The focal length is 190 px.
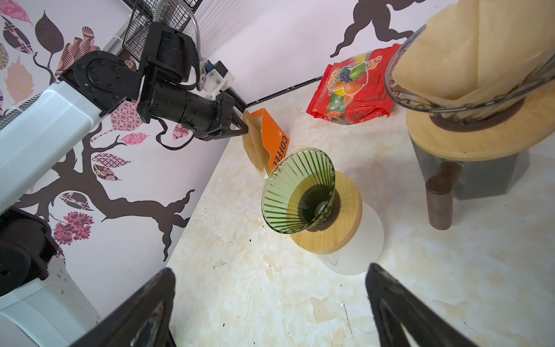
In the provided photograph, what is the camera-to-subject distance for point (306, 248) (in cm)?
22.7

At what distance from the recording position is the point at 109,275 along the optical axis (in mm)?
606

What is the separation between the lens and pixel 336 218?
22.0cm

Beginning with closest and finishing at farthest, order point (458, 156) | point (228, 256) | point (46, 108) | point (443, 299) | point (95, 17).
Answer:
1. point (458, 156)
2. point (443, 299)
3. point (46, 108)
4. point (228, 256)
5. point (95, 17)

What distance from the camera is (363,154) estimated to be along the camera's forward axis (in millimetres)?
348

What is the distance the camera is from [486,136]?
15.5 centimetres

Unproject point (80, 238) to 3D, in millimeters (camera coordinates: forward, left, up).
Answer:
(563, 546, -202)

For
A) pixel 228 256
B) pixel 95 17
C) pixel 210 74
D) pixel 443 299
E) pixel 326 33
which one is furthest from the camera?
pixel 95 17

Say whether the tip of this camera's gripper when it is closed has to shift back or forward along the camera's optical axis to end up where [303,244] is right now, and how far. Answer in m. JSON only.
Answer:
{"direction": "forward", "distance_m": 0.137}

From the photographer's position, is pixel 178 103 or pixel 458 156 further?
pixel 178 103

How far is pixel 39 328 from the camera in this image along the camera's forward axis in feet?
0.868

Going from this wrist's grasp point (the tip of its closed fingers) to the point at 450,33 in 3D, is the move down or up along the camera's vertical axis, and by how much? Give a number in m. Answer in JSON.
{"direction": "up", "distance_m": 0.154}

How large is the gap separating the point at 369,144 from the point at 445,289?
21.5cm

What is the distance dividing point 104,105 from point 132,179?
46.2 cm

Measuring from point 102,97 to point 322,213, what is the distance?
30.9cm

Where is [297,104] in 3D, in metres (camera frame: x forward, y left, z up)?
(0.577, -0.085, 0.167)

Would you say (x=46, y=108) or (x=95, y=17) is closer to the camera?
(x=46, y=108)

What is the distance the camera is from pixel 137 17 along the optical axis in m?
0.606

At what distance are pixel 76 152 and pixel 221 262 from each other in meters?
0.512

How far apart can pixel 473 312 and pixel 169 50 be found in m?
0.468

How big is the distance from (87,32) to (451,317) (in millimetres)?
938

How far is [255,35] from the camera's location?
0.589m

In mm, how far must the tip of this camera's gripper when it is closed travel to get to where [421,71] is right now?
208

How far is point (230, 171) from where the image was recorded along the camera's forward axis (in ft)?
2.174

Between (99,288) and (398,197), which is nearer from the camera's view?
(398,197)

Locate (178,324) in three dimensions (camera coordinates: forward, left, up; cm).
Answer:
(46.0, 21.5, -35.6)

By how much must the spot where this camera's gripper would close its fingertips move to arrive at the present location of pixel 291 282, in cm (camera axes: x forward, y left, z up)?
(22.8, -3.8, -13.2)
